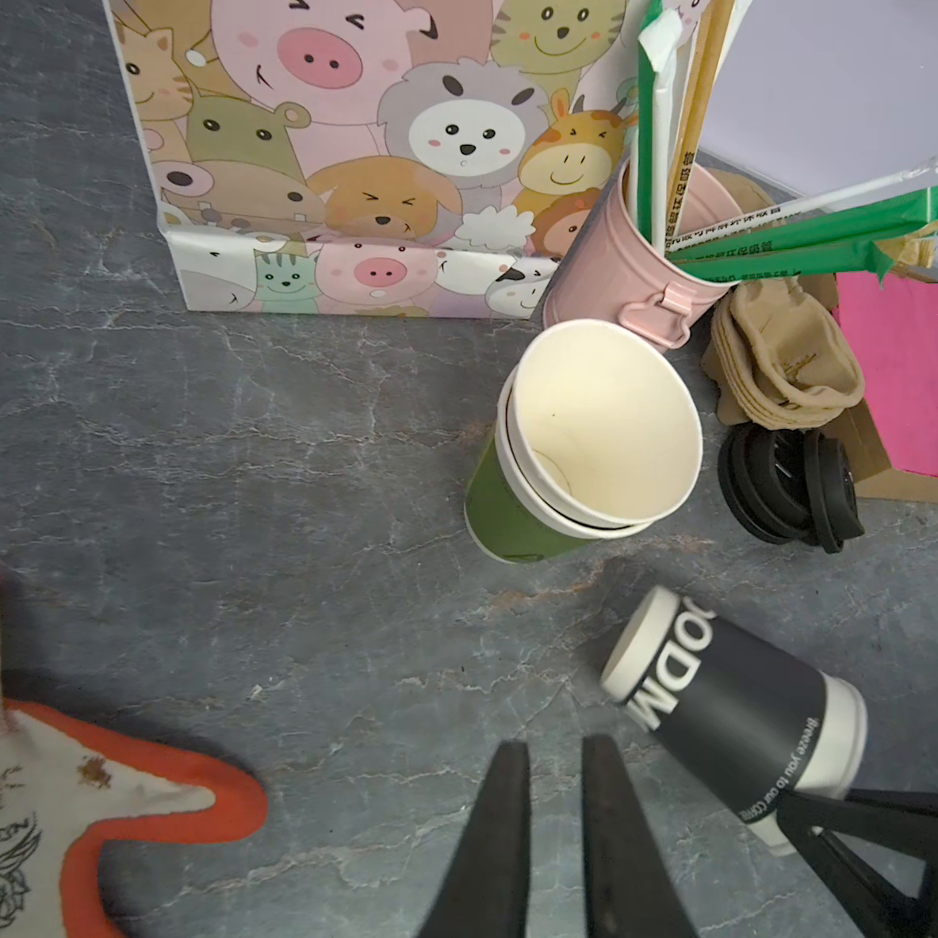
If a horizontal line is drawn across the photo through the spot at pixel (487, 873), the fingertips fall above it.
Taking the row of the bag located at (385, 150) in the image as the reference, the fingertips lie below it.
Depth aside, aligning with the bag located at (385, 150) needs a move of 0.066 m to the left and 0.099 m up.
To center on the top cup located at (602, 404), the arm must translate right.
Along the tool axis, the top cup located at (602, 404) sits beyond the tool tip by 0.197 m.
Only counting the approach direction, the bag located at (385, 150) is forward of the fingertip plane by 0.195 m.
